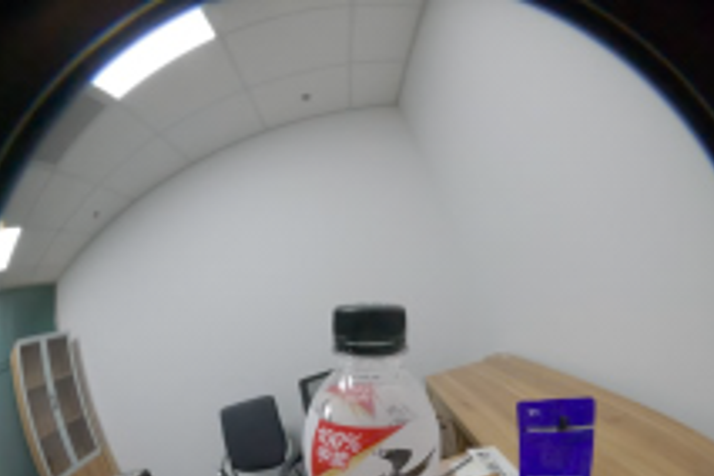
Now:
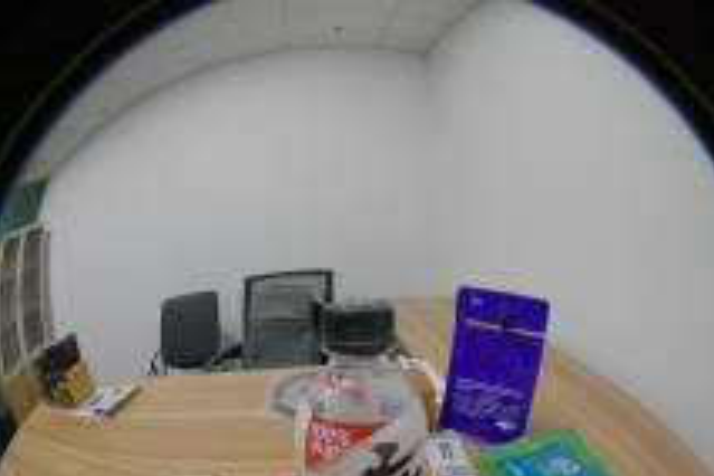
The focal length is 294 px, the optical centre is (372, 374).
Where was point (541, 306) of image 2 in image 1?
[587, 402]
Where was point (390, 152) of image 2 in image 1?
[402, 224]
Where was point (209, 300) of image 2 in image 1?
[267, 404]
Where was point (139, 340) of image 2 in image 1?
[201, 447]
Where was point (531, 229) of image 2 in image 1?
[556, 277]
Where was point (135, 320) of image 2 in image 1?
[194, 429]
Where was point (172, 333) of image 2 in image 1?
[237, 441]
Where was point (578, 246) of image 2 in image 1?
[602, 285]
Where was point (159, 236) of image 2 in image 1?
[200, 347]
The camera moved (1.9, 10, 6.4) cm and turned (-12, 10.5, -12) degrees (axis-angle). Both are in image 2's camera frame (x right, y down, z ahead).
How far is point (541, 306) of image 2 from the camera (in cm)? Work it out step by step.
Same point in image 1: (587, 402)
Lens distortion: too large to triangulate
Depth by eye: about 29.9 cm
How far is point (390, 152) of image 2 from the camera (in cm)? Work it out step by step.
Same point in image 1: (402, 224)
Lens distortion: too large to triangulate
Depth by eye: about 130.0 cm
